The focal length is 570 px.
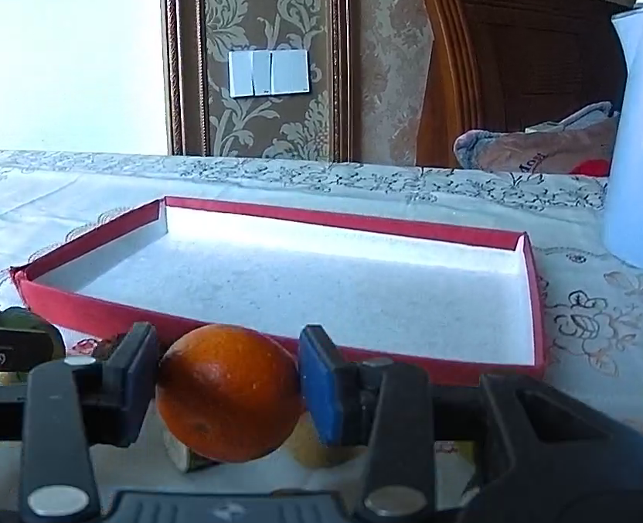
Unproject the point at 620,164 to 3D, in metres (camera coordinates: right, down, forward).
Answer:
(0.278, -0.079, 0.473)

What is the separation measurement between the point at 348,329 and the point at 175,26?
804mm

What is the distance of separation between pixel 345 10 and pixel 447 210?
0.735 metres

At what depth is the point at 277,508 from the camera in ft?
0.195

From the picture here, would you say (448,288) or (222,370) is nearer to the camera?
(222,370)

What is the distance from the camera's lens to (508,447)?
0.071m

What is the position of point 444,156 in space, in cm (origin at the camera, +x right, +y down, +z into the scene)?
(29.6, -24.1, 133.2)

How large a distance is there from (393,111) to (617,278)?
100.1 centimetres

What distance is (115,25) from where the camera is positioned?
93.8 cm

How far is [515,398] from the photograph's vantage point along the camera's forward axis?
84 mm

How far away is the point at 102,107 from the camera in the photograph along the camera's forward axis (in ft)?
3.252

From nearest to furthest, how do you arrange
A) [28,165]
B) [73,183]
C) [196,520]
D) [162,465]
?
[196,520], [162,465], [73,183], [28,165]

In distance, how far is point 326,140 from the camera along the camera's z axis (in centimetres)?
121.8

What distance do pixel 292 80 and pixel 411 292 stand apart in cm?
82.1

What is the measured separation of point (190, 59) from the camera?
39.17 inches

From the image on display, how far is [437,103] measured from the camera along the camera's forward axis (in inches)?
51.77

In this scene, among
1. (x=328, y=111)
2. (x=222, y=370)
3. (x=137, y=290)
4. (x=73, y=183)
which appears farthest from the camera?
(x=328, y=111)

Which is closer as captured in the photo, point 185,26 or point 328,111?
point 185,26

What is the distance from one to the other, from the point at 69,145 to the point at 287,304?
2.596 ft

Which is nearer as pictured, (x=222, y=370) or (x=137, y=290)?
(x=222, y=370)

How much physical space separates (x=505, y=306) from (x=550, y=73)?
1320mm

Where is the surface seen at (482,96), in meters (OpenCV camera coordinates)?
(0.395, -0.382, 1.308)

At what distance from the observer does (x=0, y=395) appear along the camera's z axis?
0.083 metres
